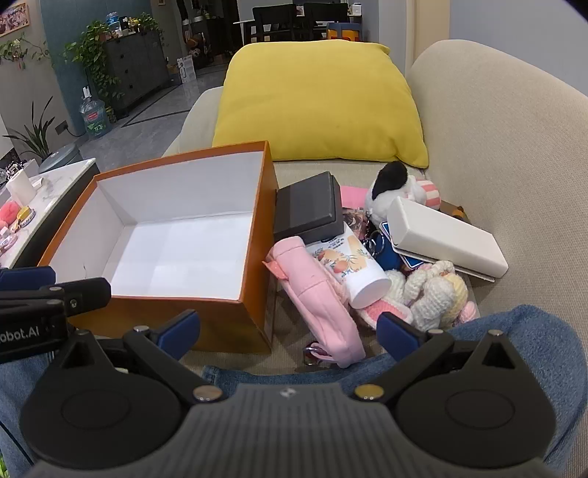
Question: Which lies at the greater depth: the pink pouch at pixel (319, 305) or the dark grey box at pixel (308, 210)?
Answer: the dark grey box

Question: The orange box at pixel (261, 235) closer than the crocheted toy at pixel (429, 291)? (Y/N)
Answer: N

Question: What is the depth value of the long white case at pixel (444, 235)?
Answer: 9.6 inches

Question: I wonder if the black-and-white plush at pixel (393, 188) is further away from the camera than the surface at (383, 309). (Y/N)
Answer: Y

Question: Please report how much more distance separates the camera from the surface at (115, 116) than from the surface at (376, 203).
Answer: 83.5 inches

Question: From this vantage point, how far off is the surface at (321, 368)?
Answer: 9.8 inches

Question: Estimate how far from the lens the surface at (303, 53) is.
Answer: 19.3 inches

